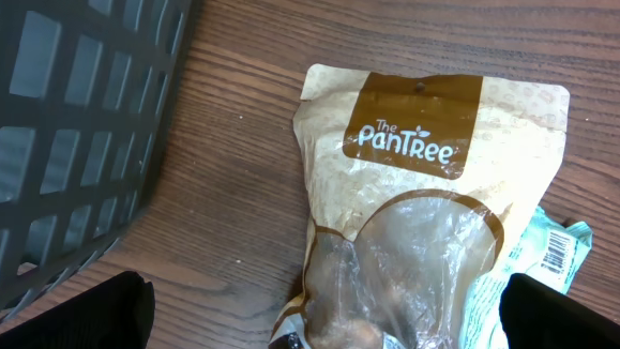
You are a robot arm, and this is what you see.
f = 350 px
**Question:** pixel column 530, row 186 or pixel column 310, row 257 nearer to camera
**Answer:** Pixel column 530, row 186.

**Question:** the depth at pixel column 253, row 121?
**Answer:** Close to 251 millimetres.

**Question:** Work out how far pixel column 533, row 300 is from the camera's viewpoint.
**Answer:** Pixel column 533, row 300 sits about 80 millimetres away.

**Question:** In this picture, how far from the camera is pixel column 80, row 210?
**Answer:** Looks like 159 millimetres.

